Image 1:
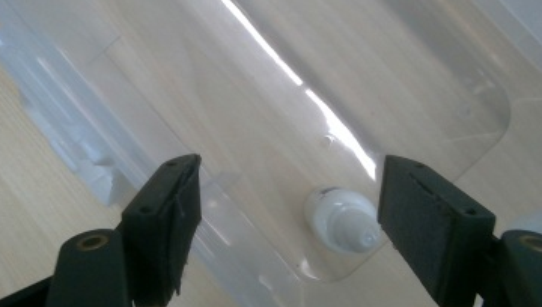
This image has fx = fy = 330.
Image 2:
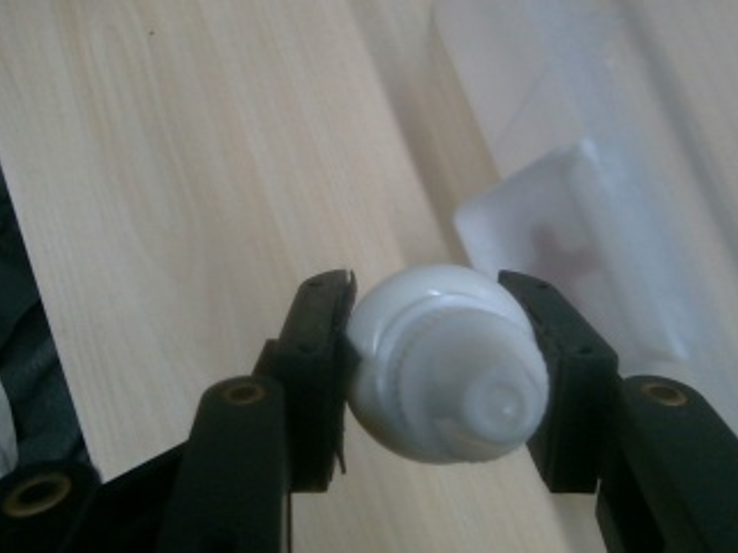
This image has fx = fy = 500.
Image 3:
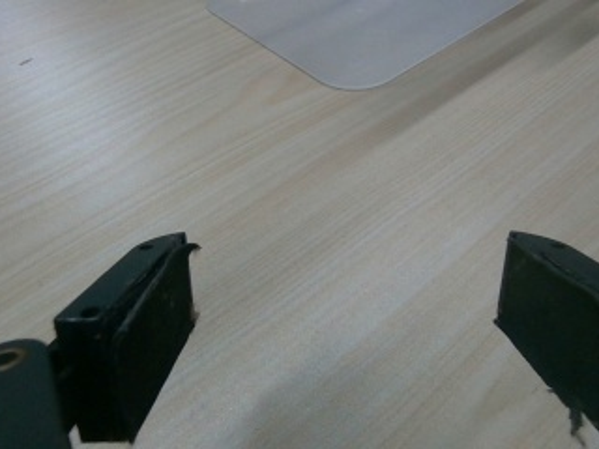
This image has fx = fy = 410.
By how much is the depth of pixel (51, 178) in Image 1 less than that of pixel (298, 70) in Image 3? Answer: 35 mm
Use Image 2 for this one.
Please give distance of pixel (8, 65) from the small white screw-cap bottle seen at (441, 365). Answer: 266 mm
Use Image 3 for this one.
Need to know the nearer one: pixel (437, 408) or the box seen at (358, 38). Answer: pixel (437, 408)
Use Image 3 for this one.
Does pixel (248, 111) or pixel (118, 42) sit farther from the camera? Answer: pixel (118, 42)
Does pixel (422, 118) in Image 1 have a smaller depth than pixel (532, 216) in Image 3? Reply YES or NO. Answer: NO
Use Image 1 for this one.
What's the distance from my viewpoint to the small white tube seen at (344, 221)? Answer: 145 mm
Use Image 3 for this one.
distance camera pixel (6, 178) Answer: 203 mm
